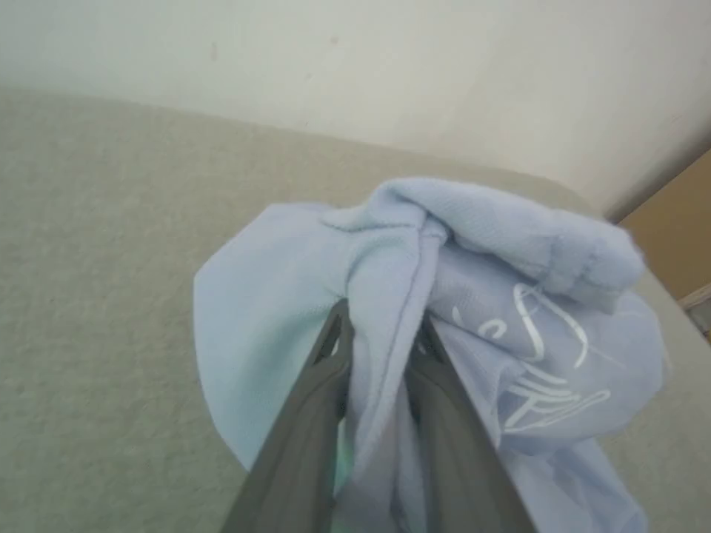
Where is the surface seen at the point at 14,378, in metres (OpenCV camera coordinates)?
(-0.140, 0.046, 0.158)

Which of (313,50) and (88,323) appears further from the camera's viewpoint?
(313,50)

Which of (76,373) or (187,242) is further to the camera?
(187,242)

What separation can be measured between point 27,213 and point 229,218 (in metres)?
0.107

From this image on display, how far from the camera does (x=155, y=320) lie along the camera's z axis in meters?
0.194

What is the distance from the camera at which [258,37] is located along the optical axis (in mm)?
397

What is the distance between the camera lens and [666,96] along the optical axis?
0.637 metres

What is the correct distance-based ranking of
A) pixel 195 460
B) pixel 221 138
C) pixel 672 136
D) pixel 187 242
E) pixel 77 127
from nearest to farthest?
pixel 195 460, pixel 187 242, pixel 77 127, pixel 221 138, pixel 672 136

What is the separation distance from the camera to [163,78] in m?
0.407

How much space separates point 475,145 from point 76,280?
58.9 cm

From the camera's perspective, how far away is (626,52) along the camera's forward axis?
0.530m

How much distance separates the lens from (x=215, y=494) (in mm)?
156

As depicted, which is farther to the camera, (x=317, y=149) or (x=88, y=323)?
(x=317, y=149)

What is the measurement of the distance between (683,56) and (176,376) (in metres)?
0.871

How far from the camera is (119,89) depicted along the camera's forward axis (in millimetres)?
406

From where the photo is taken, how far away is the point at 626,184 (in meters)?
0.859

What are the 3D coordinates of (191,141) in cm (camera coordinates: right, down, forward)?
(-13.5, -10.3, 31.1)

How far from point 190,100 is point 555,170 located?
68.2 cm

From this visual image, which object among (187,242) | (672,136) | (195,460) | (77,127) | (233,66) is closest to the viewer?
(195,460)

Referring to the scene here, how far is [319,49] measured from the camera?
423mm

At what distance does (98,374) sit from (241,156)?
0.678ft

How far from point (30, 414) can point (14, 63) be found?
38.6cm

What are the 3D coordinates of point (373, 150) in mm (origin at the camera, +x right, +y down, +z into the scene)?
(20, -132, 416)
